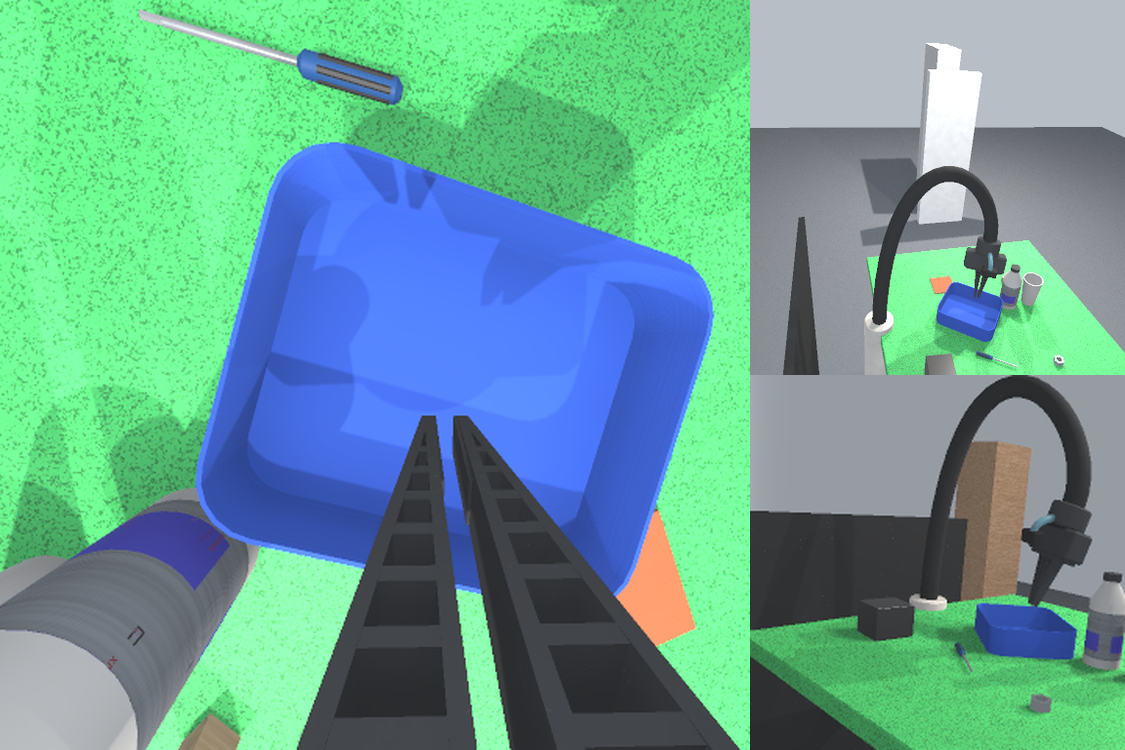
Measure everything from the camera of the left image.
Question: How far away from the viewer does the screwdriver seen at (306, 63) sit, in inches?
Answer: 6.8 in

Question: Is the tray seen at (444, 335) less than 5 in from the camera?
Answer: nope

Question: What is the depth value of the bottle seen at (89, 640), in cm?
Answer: 10.7 cm

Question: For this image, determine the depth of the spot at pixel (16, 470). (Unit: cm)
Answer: 20.2 cm

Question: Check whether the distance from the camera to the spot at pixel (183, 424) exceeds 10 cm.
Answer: yep

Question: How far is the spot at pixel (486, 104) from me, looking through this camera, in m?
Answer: 0.180 m

